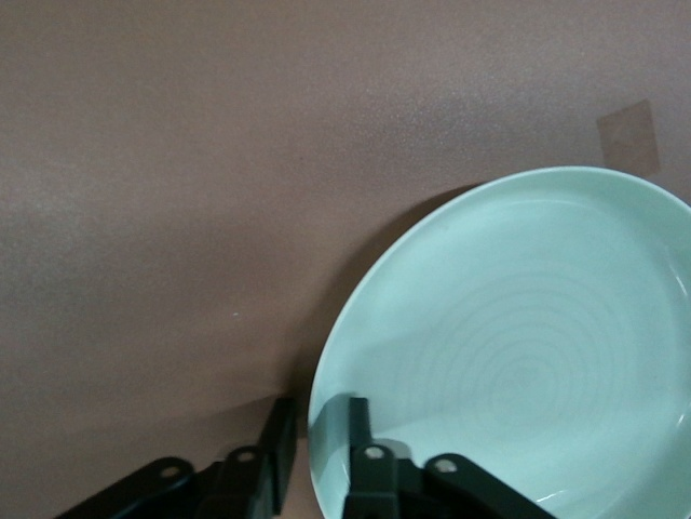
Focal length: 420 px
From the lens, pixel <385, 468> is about 0.110 metres away.
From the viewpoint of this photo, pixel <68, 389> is 0.142 metres away.
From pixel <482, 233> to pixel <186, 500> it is 0.126 metres.
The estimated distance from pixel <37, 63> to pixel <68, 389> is 0.104 metres.
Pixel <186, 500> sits 0.107 metres from the camera.
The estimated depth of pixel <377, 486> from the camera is 0.098 metres.
